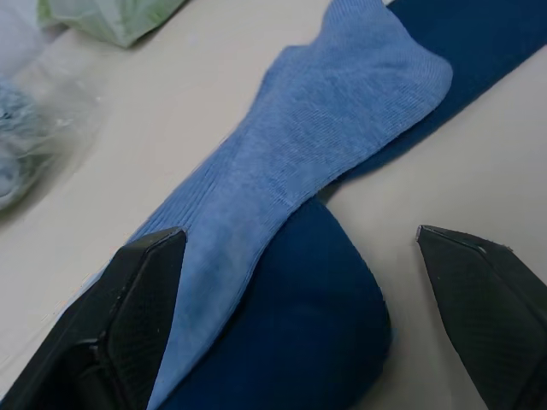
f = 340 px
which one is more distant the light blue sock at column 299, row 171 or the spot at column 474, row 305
That's the light blue sock at column 299, row 171.
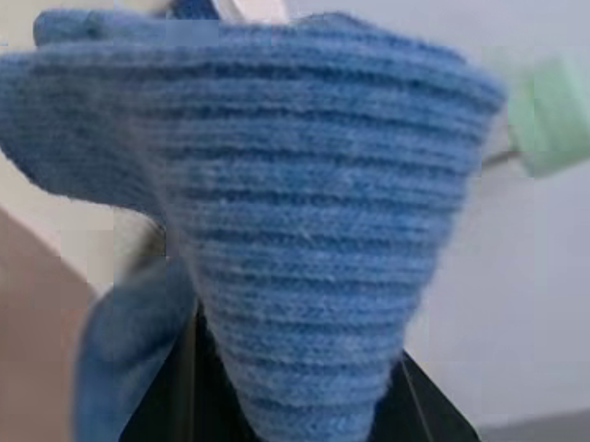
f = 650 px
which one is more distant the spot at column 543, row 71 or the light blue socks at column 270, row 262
That's the spot at column 543, row 71.
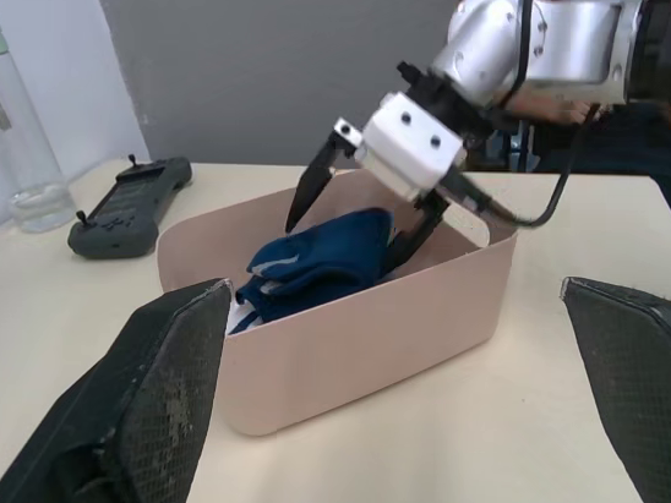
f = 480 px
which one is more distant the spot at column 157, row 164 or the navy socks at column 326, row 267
That's the spot at column 157, row 164.
